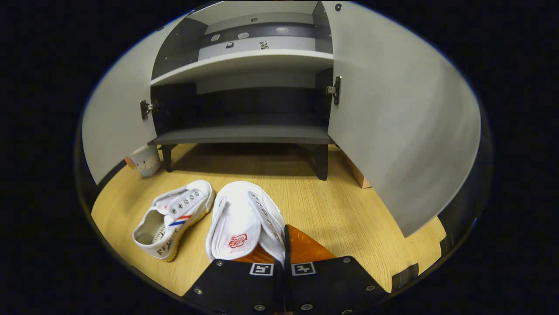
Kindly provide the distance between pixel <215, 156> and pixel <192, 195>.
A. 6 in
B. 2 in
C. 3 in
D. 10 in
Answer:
D.
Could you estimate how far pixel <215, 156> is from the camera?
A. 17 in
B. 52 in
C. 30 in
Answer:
A.
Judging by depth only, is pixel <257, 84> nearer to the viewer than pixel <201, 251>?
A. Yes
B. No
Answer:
B.
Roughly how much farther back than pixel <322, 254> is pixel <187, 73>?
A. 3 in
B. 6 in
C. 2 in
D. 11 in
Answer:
B.
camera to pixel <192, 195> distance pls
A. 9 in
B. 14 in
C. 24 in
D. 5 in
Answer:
A.
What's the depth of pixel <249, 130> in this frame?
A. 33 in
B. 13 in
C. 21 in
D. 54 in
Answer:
B.
